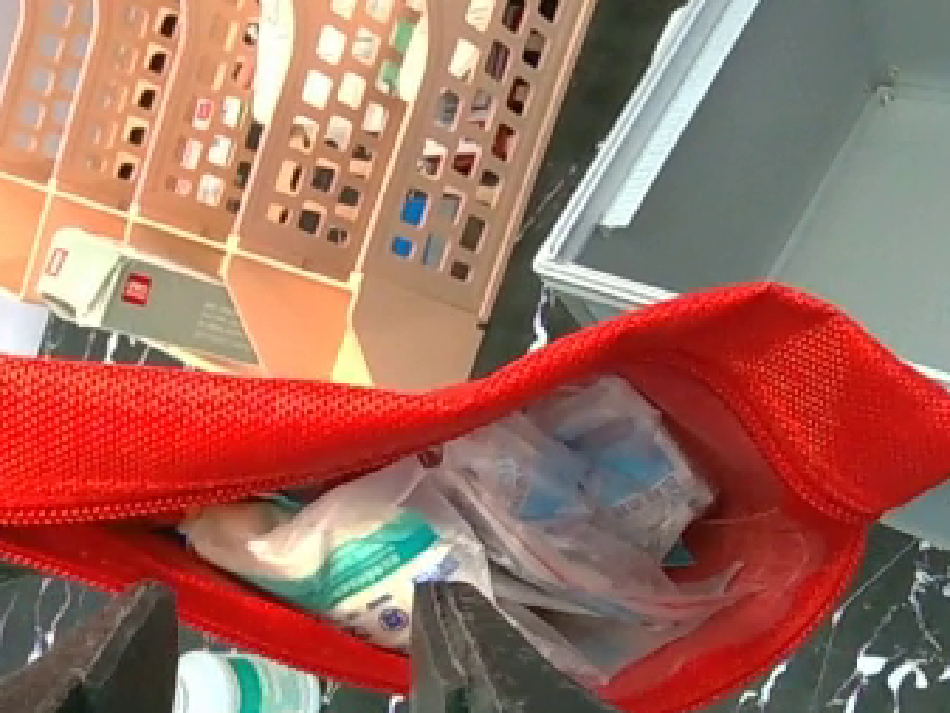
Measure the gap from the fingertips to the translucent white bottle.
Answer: 374 millimeters
